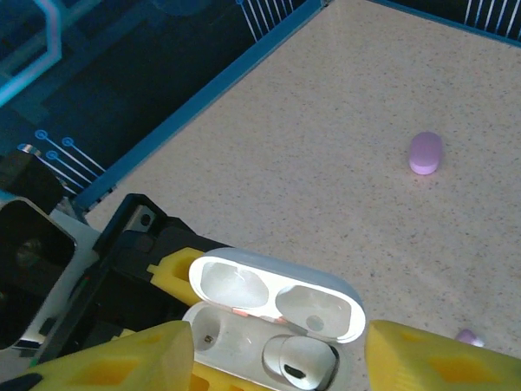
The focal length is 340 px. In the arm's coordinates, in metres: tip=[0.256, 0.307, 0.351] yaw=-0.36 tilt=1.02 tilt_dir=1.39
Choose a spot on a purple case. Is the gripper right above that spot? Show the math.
Purple case: pixel (426, 153)
Where the gripper would land: (295, 348)
Offset right in the image ~ 0.123 m
Offset up in the image ~ 0.283 m
Image right, in the arm's axes = (cos(yaw), sin(yaw)) = (cos(-0.36), sin(-0.36)) = (0.936, -0.352)
Image up, in the arm's axes = (-sin(yaw), cos(yaw)) = (0.352, 0.936)
Move = offset right * image right + offset up * image up = 0.123 * (0.936, -0.352) + 0.283 * (0.352, 0.936) = (0.215, 0.222) m
Goal = tip + move = (0.256, 0.307) + (0.215, 0.222) = (0.471, 0.529) m
Distance to move = sqrt(0.215**2 + 0.222**2) = 0.309 m
Lined up (within 0.02 m)? 0.309 >= 0.02, so no
